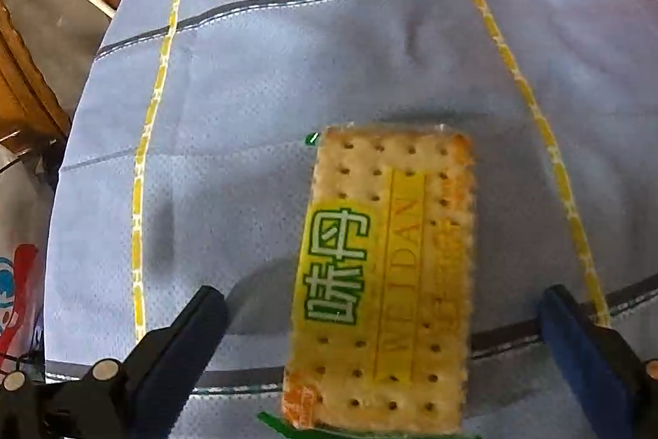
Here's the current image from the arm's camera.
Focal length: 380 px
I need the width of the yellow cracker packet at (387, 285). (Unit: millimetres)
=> That'd be about 53 mm.
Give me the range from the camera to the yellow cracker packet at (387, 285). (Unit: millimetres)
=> 108 mm.
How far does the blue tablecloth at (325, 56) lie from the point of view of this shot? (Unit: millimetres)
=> It's 159 mm away.
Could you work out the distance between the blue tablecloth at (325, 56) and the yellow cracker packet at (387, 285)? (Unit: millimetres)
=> Close to 104 mm.
